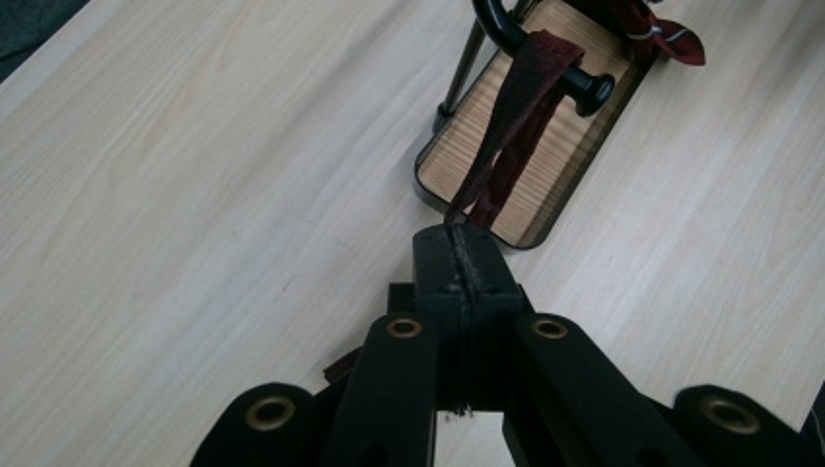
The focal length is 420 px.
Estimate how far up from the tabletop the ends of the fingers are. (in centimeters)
18.0 cm
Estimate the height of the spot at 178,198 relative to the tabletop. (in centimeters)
0.0 cm
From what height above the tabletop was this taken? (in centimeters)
29.2 cm
